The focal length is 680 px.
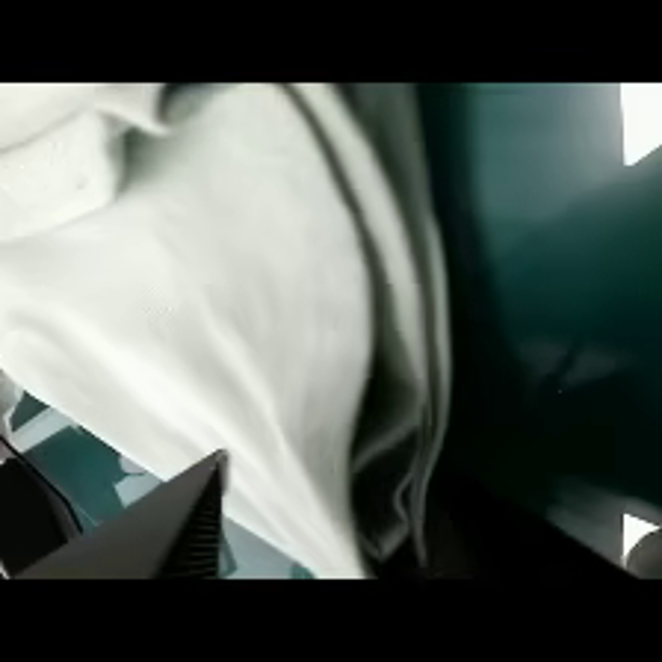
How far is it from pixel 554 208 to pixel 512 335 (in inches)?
1.22

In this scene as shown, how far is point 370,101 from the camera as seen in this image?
0.130 meters

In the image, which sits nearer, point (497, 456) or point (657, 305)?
point (657, 305)

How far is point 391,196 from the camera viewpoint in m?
0.135

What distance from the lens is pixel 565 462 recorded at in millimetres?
156

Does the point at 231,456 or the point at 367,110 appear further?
the point at 231,456

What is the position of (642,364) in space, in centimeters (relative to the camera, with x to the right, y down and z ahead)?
(6.9, -0.1, 13.2)

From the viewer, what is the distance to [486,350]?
15.2 cm

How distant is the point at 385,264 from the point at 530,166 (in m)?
0.033

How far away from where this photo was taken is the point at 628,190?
0.117 meters

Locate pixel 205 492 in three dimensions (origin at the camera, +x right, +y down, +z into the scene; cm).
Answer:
(-1.7, 2.6, 14.0)

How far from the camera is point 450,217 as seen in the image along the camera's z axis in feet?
0.458

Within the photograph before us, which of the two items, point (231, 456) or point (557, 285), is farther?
point (231, 456)

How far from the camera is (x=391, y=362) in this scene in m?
0.154

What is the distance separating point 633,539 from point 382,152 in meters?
0.103

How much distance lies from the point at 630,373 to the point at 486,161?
2.00 inches

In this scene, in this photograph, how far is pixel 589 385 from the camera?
0.142 meters

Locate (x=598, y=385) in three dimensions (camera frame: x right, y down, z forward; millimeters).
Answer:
(64, 4, 141)

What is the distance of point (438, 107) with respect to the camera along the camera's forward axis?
0.432ft

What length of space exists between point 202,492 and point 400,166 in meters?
0.076
